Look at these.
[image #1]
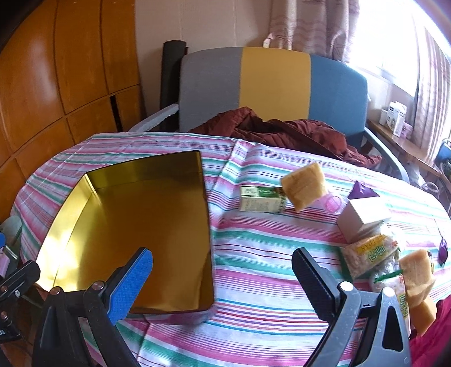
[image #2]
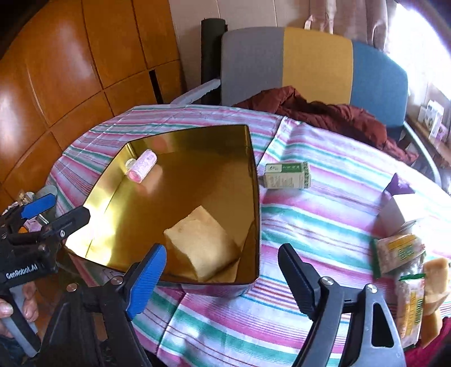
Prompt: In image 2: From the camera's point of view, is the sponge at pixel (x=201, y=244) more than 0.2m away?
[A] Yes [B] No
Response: [B]

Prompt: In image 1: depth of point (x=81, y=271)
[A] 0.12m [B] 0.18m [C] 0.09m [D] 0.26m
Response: [B]

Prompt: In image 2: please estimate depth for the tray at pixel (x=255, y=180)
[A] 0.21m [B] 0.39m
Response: [A]

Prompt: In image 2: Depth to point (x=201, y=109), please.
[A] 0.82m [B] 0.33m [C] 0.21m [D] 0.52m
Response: [D]

